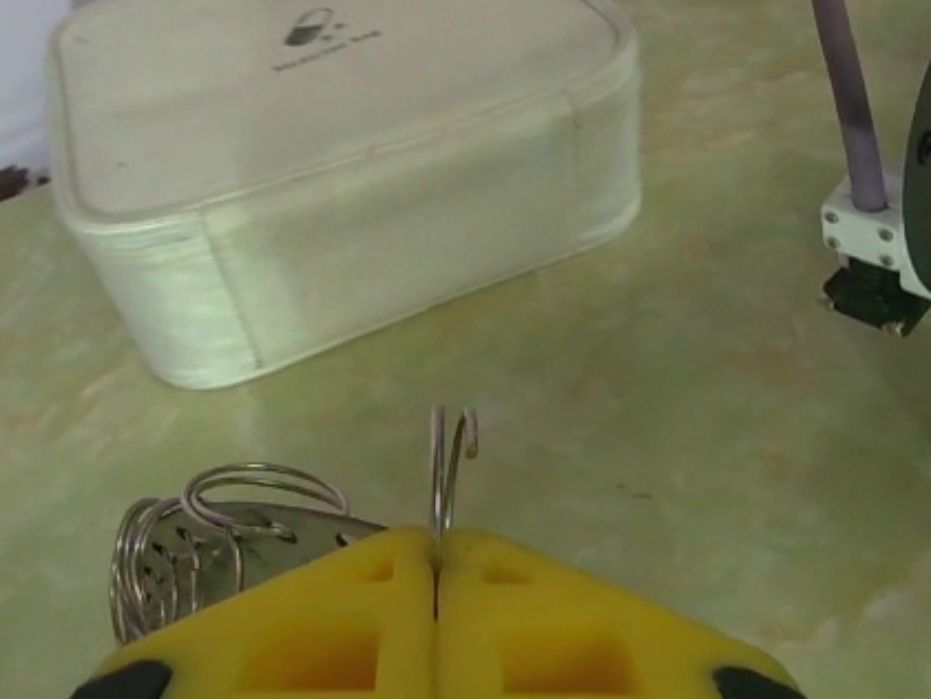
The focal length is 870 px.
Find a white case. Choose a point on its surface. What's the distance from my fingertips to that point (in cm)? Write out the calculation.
Where the fingertips would meet: at (436, 521), depth ≈ 9.5 cm
White case: at (335, 133), depth ≈ 35.0 cm
Ahead = object depth - fingertip depth = 35.0 - 9.5 = 25.5 cm
Right of the fingertips ≈ -3.8 cm
Down from the fingertips ≈ -7.6 cm
Straight-line distance = sqrt(ahead^2 + right^2 + down^2) = sqrt(25.5^2 + (-3.8)^2 + (-7.6)^2) = 26.9 cm
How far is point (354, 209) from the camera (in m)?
0.34
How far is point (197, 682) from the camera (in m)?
0.06
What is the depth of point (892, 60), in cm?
49.5
